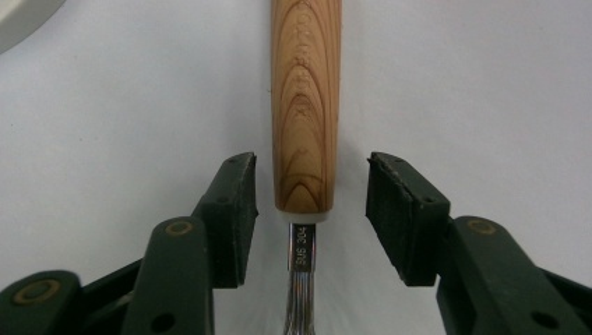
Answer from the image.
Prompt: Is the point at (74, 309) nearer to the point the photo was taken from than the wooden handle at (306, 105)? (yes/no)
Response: Yes.

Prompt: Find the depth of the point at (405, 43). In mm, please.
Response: 112

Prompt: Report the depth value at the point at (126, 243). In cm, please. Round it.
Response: 13

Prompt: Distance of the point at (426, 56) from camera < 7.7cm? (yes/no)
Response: No.

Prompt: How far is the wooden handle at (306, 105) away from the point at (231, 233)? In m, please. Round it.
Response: 0.05

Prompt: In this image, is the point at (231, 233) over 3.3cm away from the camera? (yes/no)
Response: Yes.

